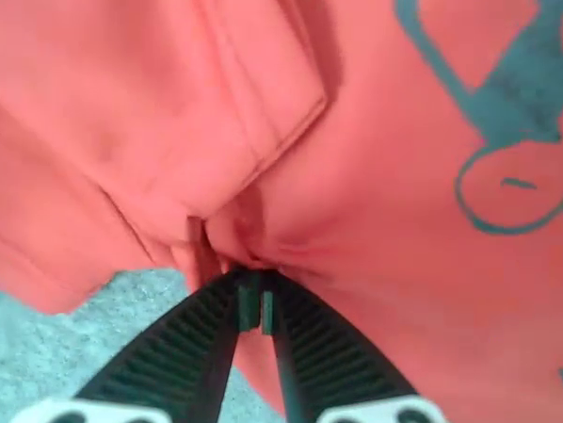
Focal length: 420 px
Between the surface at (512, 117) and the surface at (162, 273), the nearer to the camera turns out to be the surface at (512, 117).
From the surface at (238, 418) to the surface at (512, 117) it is 14.2 cm.
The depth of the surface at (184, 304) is 10.7 cm.
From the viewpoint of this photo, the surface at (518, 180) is 10.2 cm away.
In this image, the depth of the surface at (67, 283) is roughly 12.8 cm.
